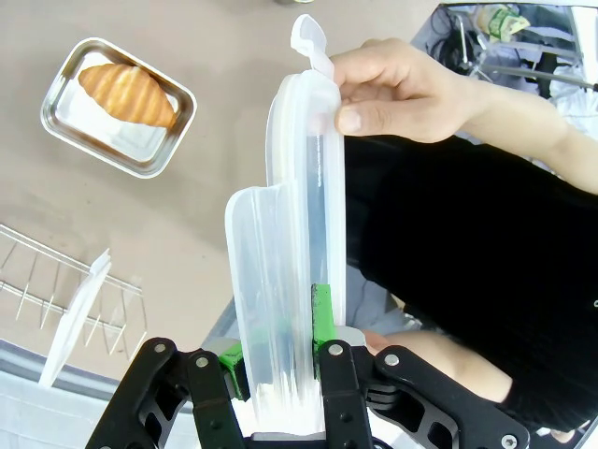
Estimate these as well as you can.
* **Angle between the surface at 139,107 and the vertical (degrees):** 63 deg
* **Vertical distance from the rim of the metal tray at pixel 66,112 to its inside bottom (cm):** 4.4 cm
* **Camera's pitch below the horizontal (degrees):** 52 deg
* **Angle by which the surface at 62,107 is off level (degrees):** 1 deg
